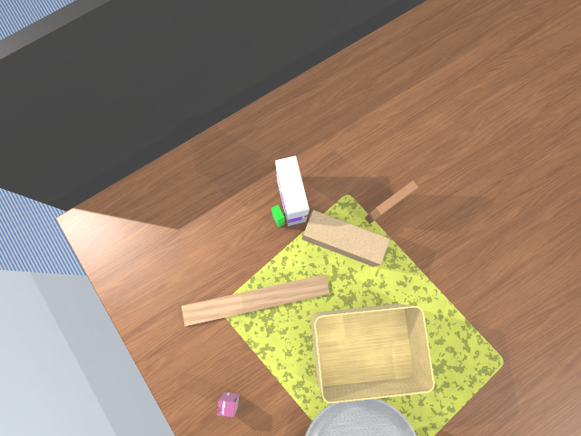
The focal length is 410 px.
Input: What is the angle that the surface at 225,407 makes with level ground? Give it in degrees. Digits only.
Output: 0
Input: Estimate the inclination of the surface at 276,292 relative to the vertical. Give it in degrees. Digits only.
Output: 90
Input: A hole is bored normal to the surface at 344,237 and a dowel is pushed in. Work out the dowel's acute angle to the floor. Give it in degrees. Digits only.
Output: 90
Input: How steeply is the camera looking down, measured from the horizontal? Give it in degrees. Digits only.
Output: 80
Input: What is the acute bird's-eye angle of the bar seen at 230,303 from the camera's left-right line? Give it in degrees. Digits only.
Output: 12
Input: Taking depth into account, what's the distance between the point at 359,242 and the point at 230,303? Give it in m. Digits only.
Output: 0.240
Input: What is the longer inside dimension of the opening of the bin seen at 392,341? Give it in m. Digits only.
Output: 0.159
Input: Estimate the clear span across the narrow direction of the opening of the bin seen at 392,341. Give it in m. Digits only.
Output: 0.118
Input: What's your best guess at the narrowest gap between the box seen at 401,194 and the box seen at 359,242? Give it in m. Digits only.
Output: 0.024
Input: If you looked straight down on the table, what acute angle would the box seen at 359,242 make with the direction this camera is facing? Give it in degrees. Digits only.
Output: 73
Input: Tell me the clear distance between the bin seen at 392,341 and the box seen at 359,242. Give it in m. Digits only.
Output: 0.066
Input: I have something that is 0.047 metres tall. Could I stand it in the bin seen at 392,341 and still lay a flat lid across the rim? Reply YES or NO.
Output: YES
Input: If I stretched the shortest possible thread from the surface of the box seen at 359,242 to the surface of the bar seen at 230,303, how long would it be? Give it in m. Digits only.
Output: 0.042
